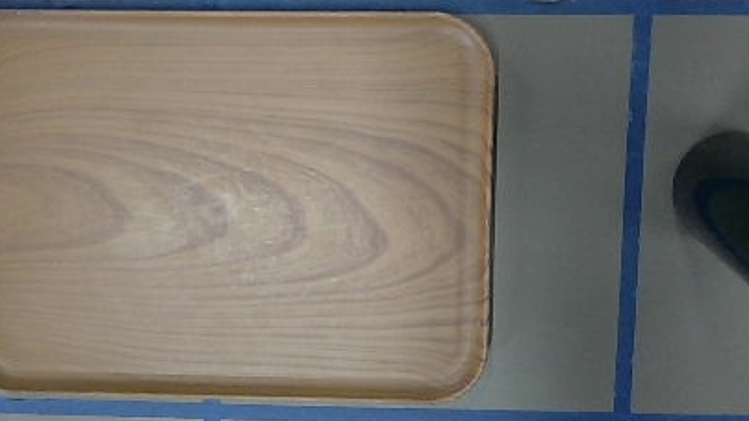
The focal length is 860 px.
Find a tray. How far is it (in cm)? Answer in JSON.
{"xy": [204, 203], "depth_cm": 49.2}
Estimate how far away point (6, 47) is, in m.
0.482
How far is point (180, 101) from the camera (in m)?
0.483
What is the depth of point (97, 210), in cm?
49.5
